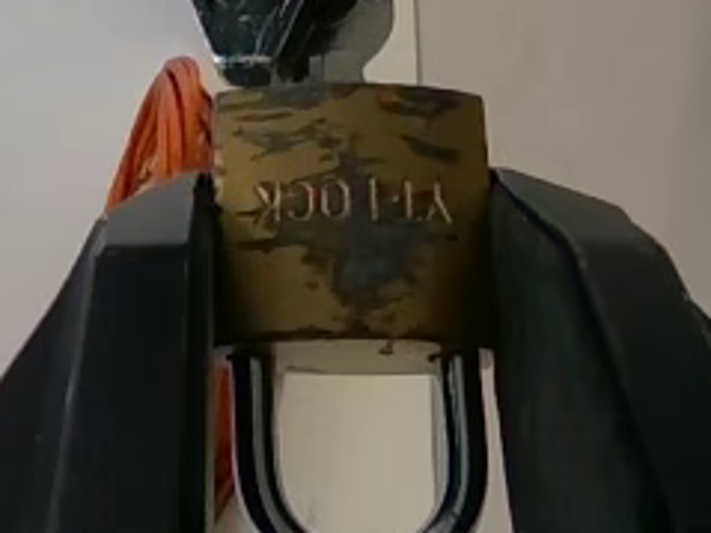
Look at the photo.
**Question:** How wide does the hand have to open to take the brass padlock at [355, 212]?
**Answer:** 2.1cm

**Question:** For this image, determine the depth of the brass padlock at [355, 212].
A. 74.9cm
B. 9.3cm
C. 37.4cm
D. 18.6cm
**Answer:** B.

